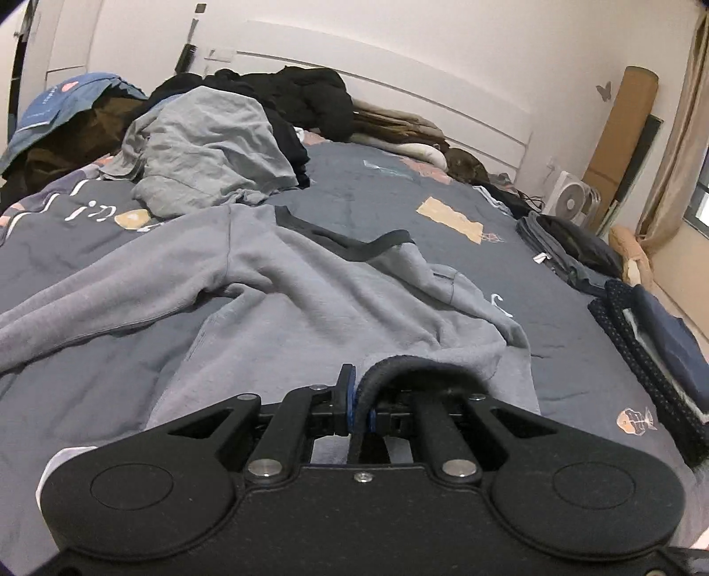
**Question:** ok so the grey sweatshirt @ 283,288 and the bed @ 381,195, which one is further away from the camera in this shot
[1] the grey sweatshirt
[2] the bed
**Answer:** [2] the bed

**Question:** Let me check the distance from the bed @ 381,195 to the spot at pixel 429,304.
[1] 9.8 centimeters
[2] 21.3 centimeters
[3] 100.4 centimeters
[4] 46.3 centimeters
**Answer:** [4] 46.3 centimeters

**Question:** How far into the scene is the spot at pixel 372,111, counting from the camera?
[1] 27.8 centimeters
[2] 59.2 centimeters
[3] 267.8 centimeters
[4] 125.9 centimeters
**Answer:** [4] 125.9 centimeters

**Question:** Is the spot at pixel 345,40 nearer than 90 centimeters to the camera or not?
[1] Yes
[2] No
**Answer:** [2] No

